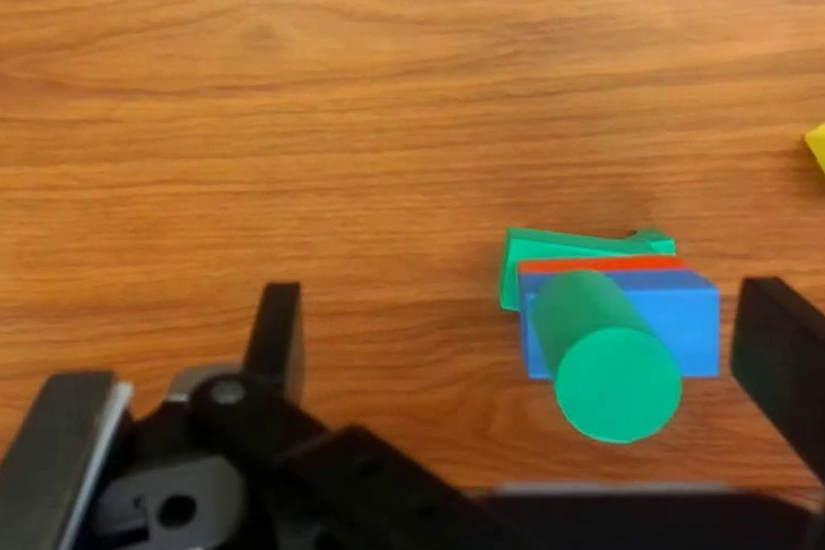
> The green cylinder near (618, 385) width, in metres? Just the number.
0.029
